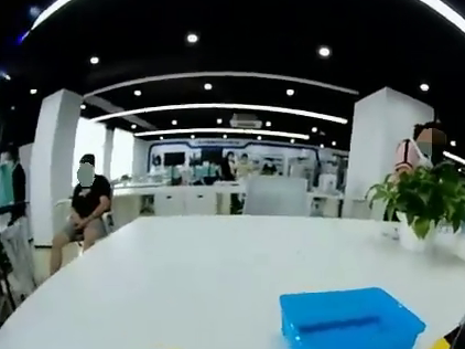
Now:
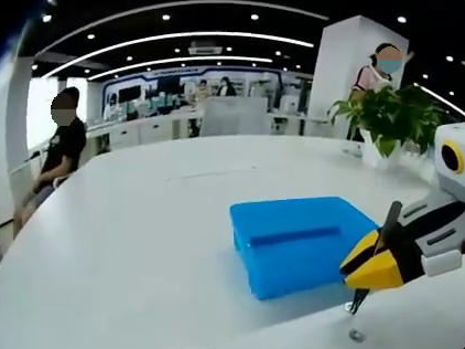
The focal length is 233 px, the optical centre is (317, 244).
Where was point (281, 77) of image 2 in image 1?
[318, 154]
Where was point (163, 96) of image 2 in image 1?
[207, 166]
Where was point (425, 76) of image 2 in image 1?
[453, 143]
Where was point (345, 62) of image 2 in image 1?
[378, 136]
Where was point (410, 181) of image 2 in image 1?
[446, 261]
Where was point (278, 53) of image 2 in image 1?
[314, 129]
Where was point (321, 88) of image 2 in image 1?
[357, 166]
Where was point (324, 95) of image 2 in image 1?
[360, 173]
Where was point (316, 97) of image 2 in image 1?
[353, 175]
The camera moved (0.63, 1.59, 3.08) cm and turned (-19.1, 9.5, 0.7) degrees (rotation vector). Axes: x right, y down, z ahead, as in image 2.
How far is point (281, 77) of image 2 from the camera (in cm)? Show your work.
In image 1: (318, 154)
Lens distortion: too large to triangulate
Depth ≈ 368.2 cm
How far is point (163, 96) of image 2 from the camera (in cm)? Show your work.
In image 1: (207, 166)
Lens distortion: too large to triangulate
Depth ≈ 320.6 cm
